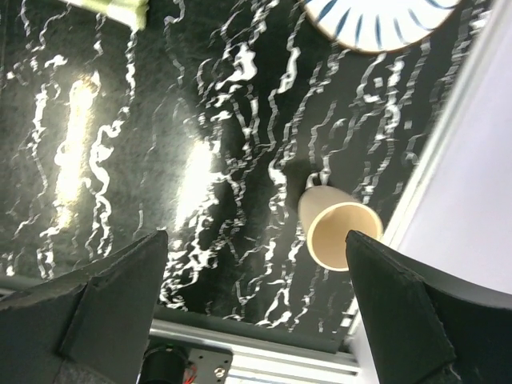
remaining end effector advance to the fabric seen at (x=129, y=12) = 26 centimeters
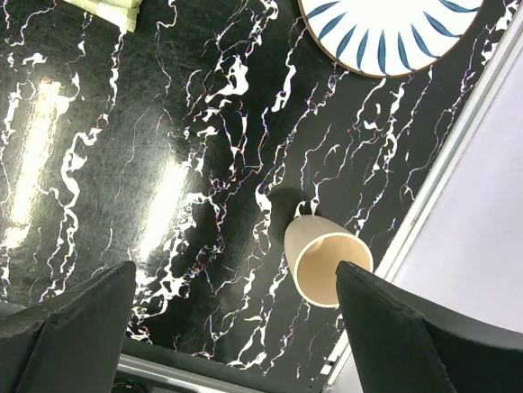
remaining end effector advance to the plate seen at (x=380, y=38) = 31 centimeters
